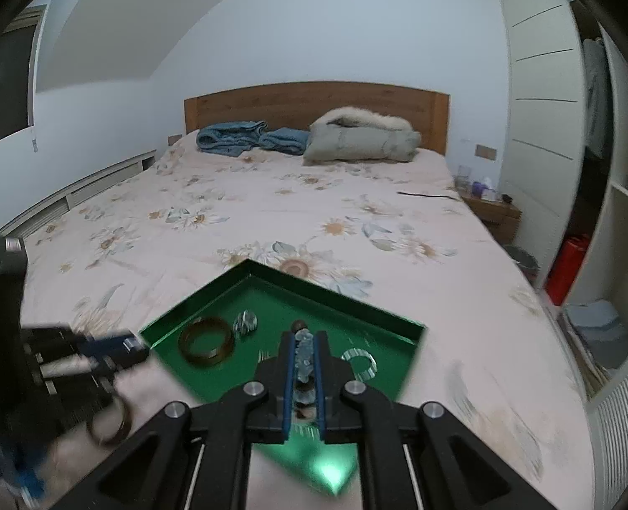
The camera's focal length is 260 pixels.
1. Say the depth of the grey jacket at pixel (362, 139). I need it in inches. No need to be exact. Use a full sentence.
Relative to the camera, the grey jacket at pixel (362, 139) sits at a depth of 43 inches.
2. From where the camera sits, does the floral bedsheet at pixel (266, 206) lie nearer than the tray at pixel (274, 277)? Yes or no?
No
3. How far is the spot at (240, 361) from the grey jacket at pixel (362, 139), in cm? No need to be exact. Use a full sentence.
Measured in 3D, the distance from the spot at (240, 361) to the grey jacket at pixel (362, 139) is 108 centimetres.
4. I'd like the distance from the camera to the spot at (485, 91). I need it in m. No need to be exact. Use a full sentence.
The estimated depth of the spot at (485, 91) from the camera is 1.15 metres.
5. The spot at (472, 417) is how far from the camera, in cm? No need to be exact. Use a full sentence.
From where the picture was taken, the spot at (472, 417) is about 20 centimetres away.
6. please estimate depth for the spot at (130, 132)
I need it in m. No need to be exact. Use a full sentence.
The spot at (130, 132) appears at a camera distance of 1.54 metres.
